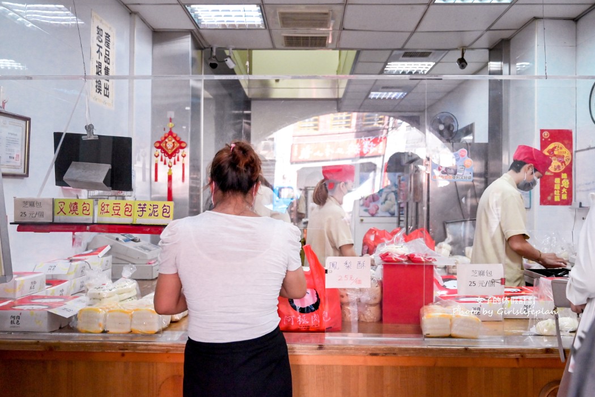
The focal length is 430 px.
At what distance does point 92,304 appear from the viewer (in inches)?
74.3

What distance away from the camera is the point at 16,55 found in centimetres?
232

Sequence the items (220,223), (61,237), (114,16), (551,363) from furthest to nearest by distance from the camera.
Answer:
(114,16) → (61,237) → (551,363) → (220,223)

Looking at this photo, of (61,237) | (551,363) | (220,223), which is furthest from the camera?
(61,237)

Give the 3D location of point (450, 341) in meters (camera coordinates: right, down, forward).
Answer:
(0.62, 0.59, 1.77)

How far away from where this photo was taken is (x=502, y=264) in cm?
194

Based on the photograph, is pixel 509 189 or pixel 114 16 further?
pixel 114 16

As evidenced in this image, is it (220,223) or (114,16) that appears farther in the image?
(114,16)

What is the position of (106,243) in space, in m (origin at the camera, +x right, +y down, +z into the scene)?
(-1.13, 0.26, 2.56)

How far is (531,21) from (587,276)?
12.0ft

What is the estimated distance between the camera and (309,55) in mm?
5074

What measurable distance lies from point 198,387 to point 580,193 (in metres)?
1.90

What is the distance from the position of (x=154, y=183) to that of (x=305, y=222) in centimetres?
79

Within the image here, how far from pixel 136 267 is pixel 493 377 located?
5.90 feet

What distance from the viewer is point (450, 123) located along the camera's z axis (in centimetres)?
216

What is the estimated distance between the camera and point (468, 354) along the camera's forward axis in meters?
1.74

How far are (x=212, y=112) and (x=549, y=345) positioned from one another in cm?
202

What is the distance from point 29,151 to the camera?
7.72 feet

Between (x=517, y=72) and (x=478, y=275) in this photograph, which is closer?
(x=478, y=275)

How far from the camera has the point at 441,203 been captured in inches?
81.3

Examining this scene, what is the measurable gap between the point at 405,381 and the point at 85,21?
3095 millimetres

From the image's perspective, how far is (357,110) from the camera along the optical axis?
225cm

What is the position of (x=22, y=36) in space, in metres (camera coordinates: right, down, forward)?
(-1.50, -0.89, 2.37)
